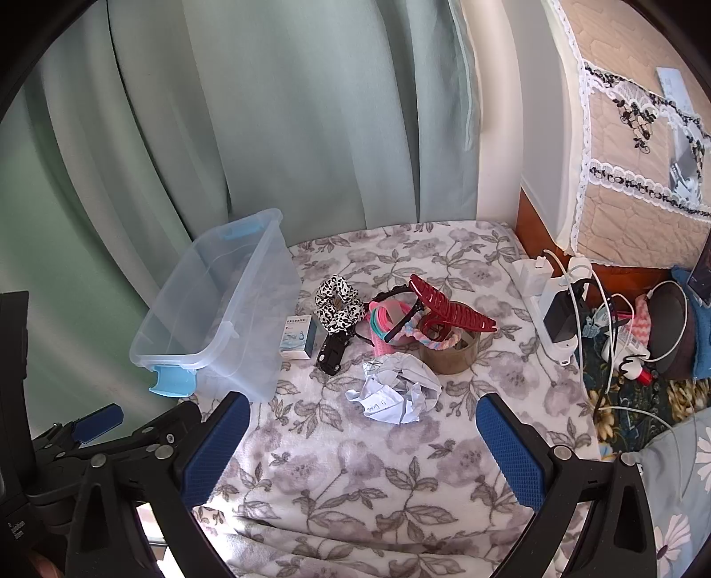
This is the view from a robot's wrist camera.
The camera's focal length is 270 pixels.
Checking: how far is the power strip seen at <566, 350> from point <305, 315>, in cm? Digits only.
43
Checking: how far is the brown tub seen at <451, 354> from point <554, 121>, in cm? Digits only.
36
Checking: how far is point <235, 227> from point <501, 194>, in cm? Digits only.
55
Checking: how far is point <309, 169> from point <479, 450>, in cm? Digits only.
53
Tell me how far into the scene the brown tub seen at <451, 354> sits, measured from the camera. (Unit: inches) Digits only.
12
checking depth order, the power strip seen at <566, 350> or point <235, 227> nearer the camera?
power strip seen at <566, 350>
